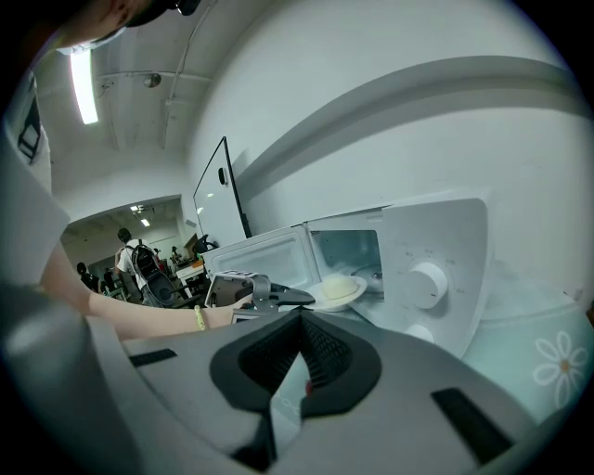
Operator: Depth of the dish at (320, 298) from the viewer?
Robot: 29 cm.
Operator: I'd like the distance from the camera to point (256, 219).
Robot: 124 cm.
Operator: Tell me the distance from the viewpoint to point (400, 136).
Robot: 45 cm.
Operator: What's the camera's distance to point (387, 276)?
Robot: 19 cm.
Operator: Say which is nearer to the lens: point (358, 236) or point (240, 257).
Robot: Point (240, 257).
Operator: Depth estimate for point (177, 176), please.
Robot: 200 cm.
